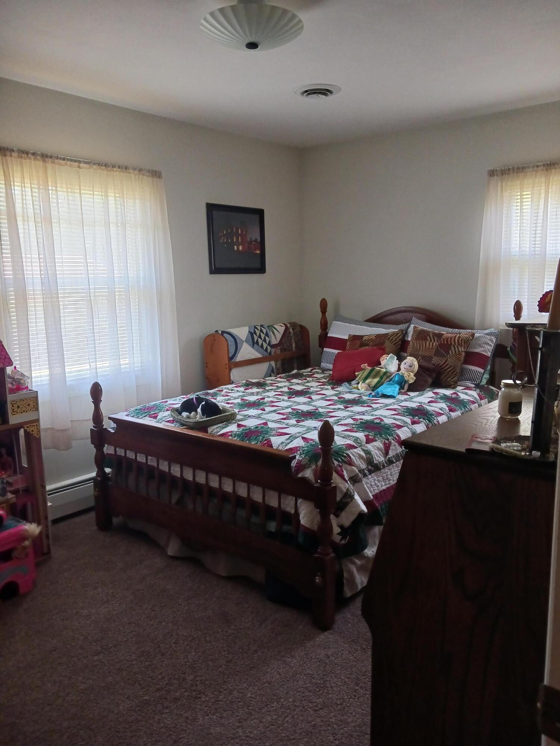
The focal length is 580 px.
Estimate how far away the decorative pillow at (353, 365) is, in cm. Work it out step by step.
Edge pixels: (333, 361), (385, 353)
True span: about 35.4 cm
Apparent span = sqrt((385 - 333)^2 + (361 - 353)^2) = 53 px
Distance = focal length * true span / apparent span = 580 * 35.4 / 53 = 387.4 cm
